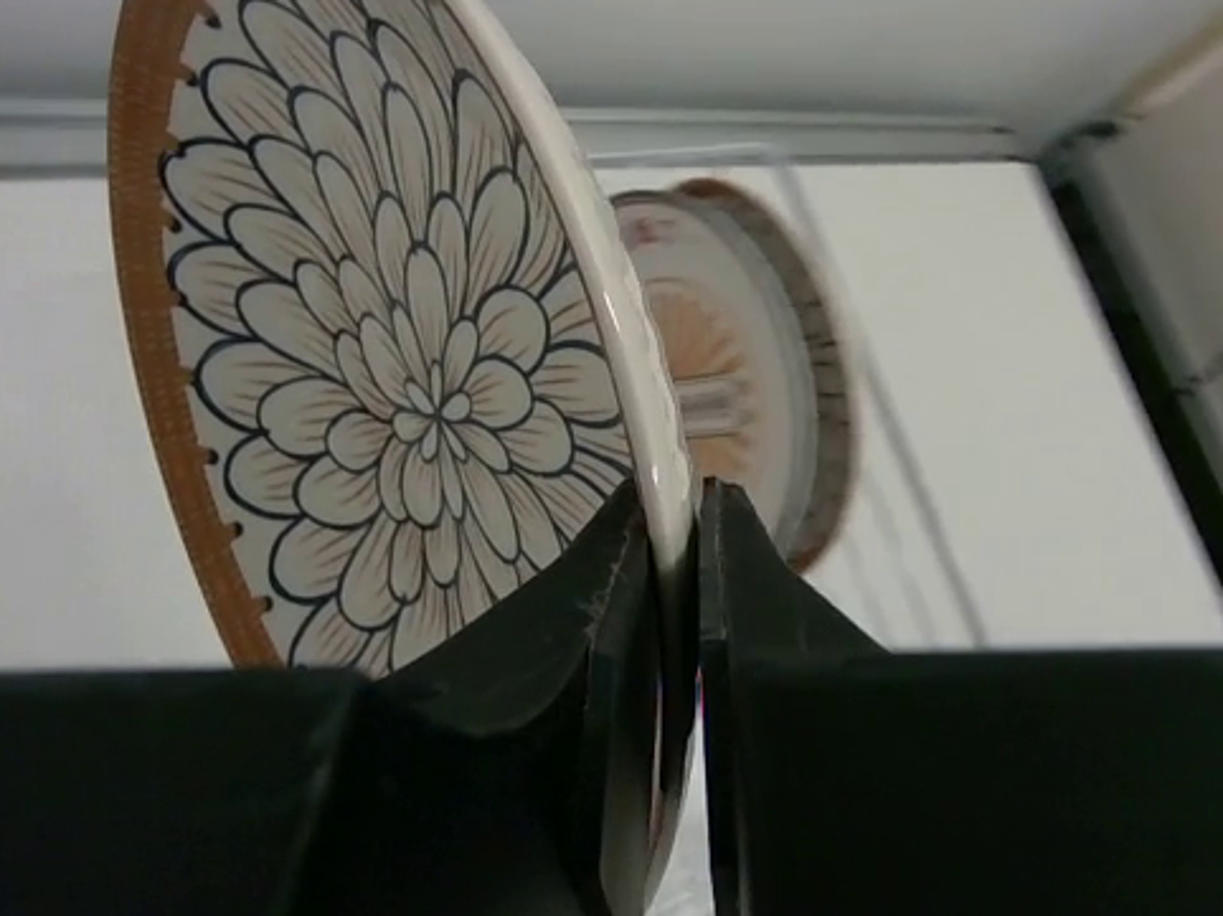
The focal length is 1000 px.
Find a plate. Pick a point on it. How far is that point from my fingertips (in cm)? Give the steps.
Where the fingertips would meet: pixel (680, 496), depth ≈ 14.9 cm
Plate: pixel (734, 290), depth ≈ 44.0 cm
Ahead = object depth − fingertip depth = 44.0 − 14.9 = 29.1 cm
Right of the fingertips ≈ 1.1 cm
Down from the fingertips ≈ -5.5 cm
Distance = √(ahead² + right² + down²) = √(29.1² + 1.1² + (-5.5)²) = 29.6 cm
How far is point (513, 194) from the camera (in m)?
0.170
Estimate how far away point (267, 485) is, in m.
0.223
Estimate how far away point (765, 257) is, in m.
0.432
